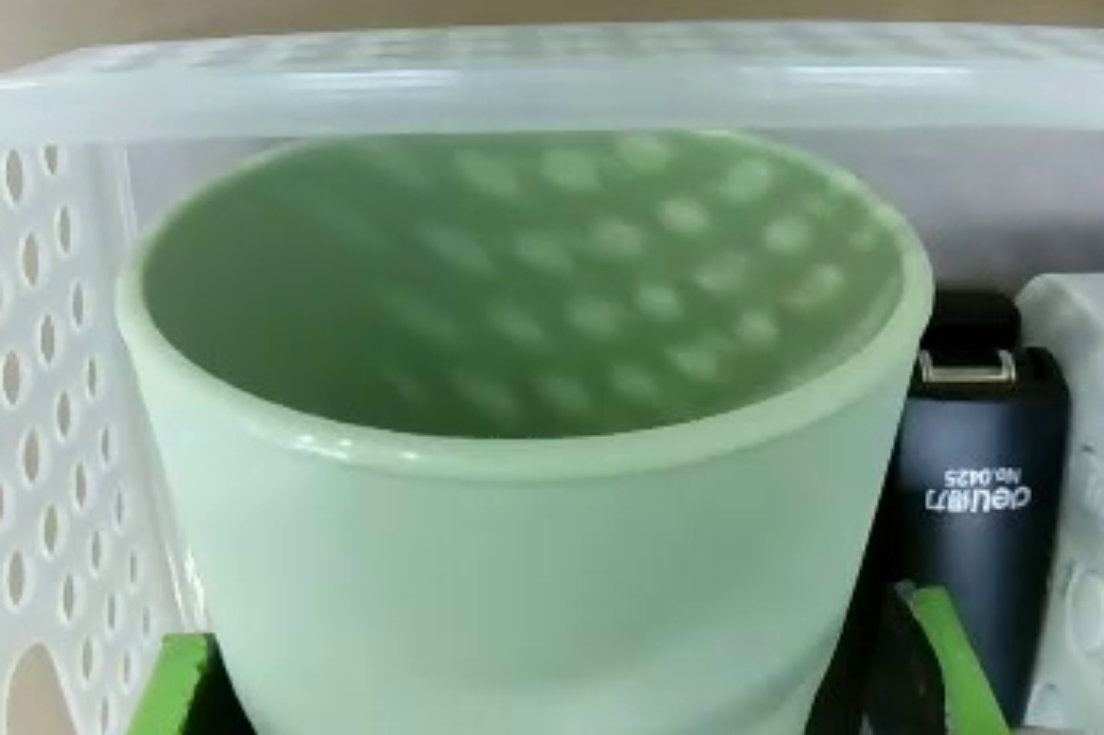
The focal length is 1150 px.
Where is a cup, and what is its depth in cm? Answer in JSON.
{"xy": [529, 469], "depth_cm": 8.4}
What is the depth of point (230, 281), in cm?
11.5
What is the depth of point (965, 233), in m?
0.17
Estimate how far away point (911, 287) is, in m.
0.10
